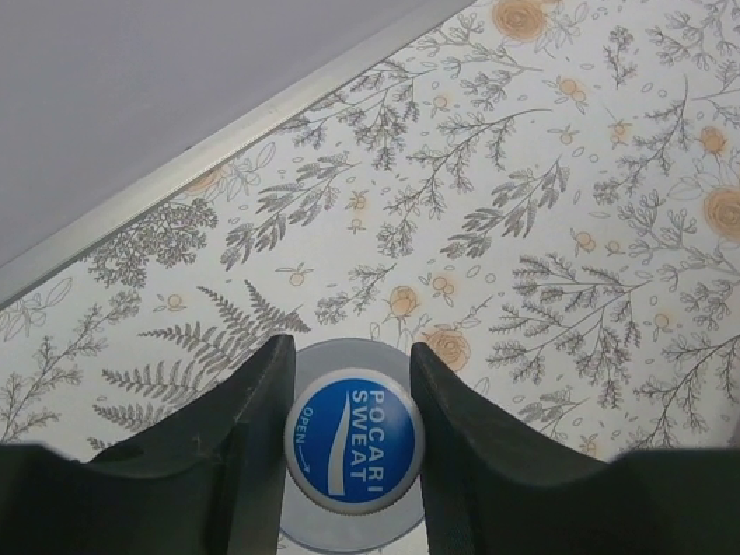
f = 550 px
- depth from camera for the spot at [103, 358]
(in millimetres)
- 309 mm
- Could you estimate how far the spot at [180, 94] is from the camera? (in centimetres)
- 33.9 cm
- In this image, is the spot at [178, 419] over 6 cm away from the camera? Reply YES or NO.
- YES
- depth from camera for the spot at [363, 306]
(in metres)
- 0.332 m
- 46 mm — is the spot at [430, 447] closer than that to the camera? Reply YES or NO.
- NO
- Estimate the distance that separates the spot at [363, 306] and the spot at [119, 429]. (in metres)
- 0.154 m
